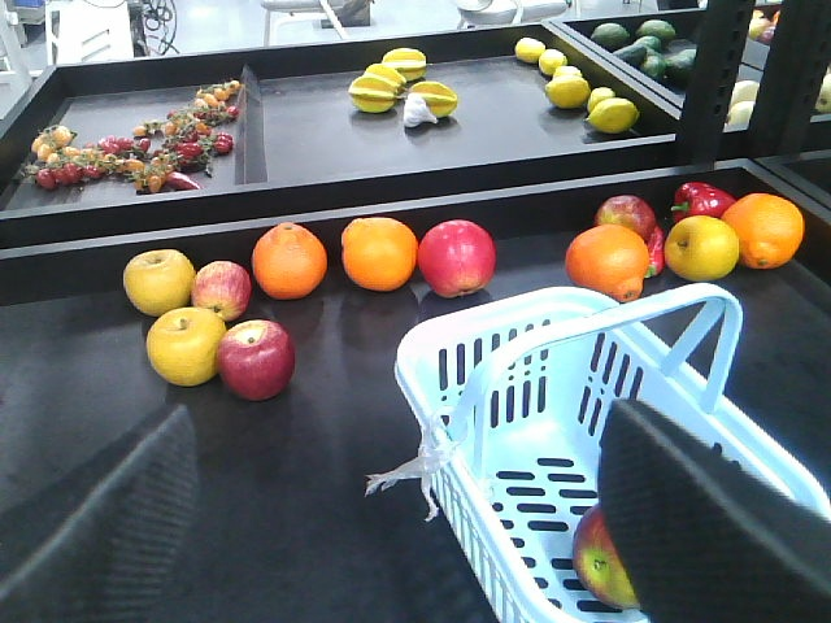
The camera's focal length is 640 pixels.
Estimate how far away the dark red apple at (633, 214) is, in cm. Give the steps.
Physical span ≈ 7.3 cm
Endpoints: (601, 205), (656, 222)
Apparent span = √((656 - 601)² + (222 - 205)²) = 58 px
Depth = focal length · physical span / apparent span = 640 · 7.3 / 58 = 80.6 cm
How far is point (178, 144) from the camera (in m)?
1.148
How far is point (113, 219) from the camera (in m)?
0.884
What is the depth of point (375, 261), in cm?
76.7
